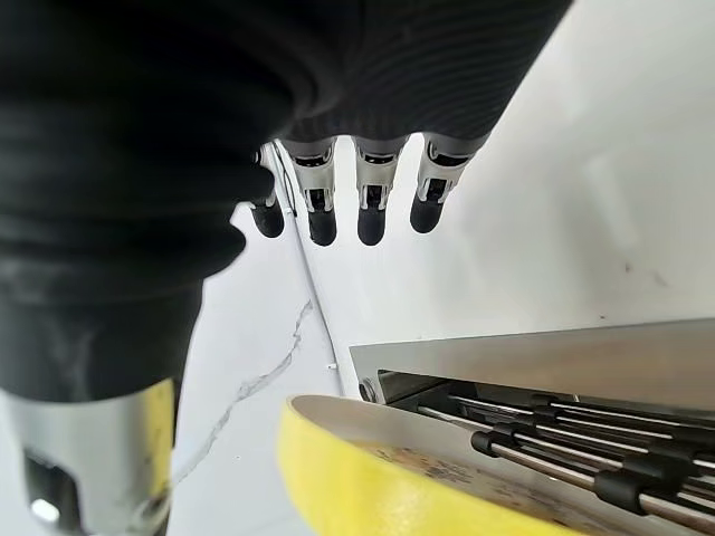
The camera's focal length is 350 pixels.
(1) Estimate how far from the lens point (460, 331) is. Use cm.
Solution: Approx. 20.6cm
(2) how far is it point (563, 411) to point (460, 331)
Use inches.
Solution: Approx. 2.4in
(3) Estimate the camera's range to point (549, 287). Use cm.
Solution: Approx. 13.9cm
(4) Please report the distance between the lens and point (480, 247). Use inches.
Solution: Approx. 6.6in
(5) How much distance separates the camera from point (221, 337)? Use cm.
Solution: Approx. 41.7cm
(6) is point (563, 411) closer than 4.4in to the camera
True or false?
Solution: False
